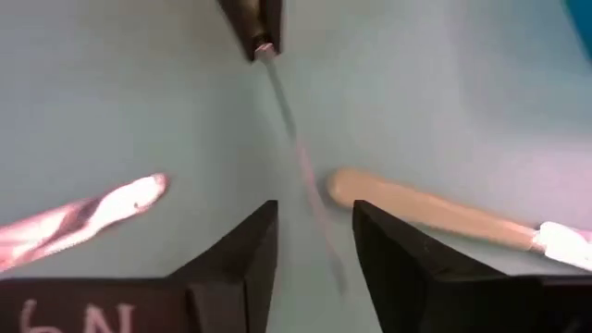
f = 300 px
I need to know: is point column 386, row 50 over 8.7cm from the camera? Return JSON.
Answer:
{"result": true}
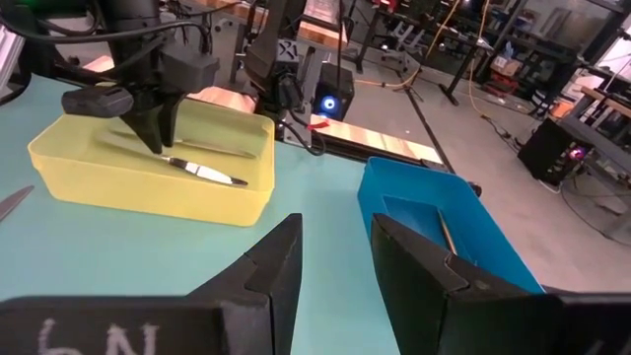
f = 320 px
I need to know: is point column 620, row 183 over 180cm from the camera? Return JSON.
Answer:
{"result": true}
